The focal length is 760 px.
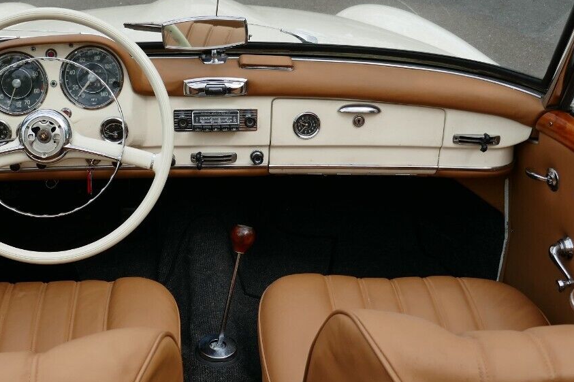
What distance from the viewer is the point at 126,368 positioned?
1.04 meters

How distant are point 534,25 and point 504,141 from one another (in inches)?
15.2

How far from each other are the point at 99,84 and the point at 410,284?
1131 mm

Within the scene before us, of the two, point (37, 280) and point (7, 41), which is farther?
point (37, 280)

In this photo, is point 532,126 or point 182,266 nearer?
point 532,126

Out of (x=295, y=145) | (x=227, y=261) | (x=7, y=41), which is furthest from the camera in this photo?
(x=227, y=261)

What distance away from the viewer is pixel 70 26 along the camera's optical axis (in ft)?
7.73

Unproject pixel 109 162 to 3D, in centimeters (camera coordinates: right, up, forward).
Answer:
(-59, 9, 248)

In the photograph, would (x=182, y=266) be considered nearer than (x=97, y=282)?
No

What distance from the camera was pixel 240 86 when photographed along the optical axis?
98.0 inches

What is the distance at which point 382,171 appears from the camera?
2753 millimetres

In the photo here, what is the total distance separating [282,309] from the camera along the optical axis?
2228 millimetres

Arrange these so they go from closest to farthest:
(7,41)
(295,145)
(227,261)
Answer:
1. (7,41)
2. (295,145)
3. (227,261)

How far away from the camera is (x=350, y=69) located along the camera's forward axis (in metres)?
2.59

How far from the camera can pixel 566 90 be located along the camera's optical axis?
96.9 inches

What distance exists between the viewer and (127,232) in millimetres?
2010

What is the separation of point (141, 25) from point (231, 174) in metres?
0.61

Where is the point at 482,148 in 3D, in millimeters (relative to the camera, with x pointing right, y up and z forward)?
(656, 147, 2662)

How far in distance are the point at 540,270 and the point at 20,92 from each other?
175 cm

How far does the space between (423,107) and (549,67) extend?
406 mm

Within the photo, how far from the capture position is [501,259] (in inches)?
114

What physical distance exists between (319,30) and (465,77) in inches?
20.4

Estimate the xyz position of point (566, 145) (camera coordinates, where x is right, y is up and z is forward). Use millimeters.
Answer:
(827, 138, 2370)
